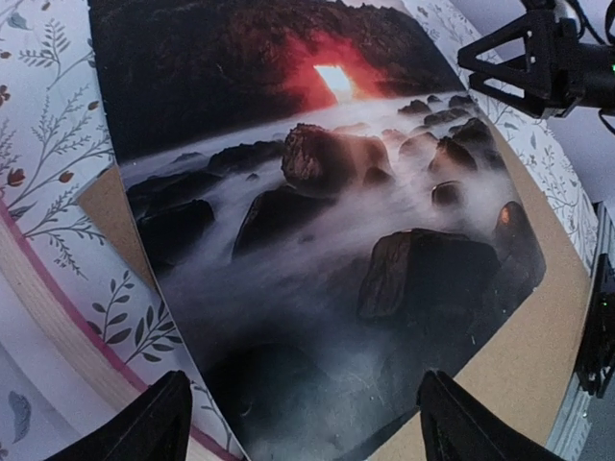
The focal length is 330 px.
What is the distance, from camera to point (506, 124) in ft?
0.976

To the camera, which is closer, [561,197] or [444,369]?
[444,369]

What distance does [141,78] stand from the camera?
0.158 meters

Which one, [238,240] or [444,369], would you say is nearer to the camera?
[238,240]

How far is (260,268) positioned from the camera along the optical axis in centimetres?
15.6

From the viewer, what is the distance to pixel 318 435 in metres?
0.145

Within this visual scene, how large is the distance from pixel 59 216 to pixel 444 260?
0.227 metres

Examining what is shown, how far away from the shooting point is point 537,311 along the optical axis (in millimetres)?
239

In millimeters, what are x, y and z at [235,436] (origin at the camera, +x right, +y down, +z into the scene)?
(-32, 98, 128)

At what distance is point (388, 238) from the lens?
190mm

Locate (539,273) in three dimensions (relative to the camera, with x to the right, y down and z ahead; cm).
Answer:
(22.0, 4.4, 25.1)

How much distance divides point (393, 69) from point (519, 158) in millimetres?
168

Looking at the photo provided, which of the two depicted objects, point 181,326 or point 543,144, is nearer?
point 181,326

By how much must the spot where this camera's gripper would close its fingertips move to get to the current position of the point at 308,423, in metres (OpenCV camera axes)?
(0.002, 0.047, 0.051)

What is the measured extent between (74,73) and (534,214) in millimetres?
393

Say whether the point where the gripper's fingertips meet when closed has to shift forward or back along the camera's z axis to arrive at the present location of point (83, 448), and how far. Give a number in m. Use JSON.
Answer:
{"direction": "back", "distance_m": 0.046}

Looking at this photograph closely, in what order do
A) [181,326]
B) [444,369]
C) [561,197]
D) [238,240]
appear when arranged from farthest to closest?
[561,197] → [444,369] → [238,240] → [181,326]

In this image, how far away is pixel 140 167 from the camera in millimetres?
146

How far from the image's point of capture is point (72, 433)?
0.103 meters

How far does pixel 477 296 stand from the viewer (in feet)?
0.683

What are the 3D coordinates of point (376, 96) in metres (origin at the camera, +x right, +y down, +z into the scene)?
(0.052, -0.093, 0.220)

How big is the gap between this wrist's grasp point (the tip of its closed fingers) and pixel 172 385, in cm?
4.1

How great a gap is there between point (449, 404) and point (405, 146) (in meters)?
0.180

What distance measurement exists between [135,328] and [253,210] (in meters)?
0.081

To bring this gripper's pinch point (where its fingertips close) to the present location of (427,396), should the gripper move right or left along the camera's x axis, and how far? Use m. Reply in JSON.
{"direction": "right", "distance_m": 0.038}

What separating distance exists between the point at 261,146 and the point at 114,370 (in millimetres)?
136

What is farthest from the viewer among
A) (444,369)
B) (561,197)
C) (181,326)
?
(561,197)
